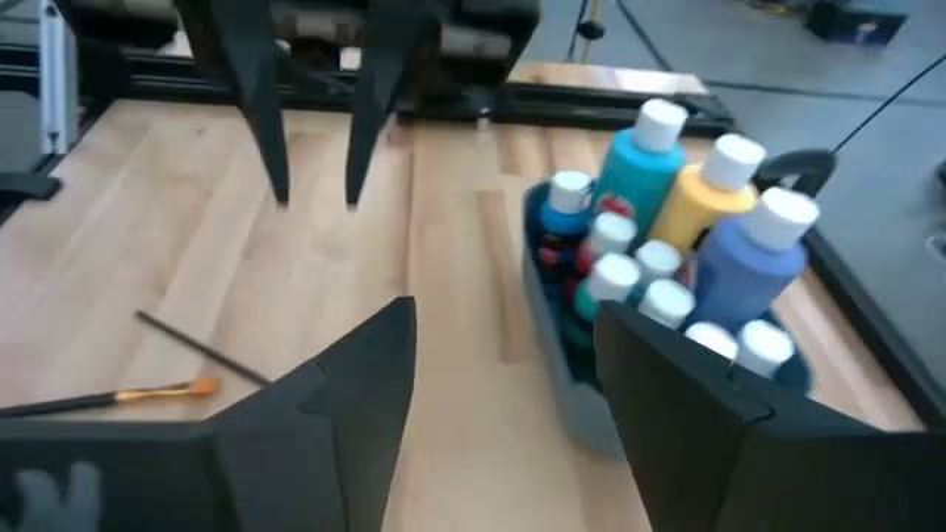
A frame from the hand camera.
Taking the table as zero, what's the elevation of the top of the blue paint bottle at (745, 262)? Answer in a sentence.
Its top is 16.5 cm up.
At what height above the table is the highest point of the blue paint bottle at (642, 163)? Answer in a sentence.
It reaches 16.4 cm.
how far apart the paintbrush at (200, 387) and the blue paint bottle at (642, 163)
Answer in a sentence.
It's about 32.3 cm.
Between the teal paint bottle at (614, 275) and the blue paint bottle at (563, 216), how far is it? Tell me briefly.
About 8.0 cm apart.
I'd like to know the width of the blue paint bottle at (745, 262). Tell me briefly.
roughly 4.9 cm
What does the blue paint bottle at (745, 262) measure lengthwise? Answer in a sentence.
I'd guess 8.9 cm.
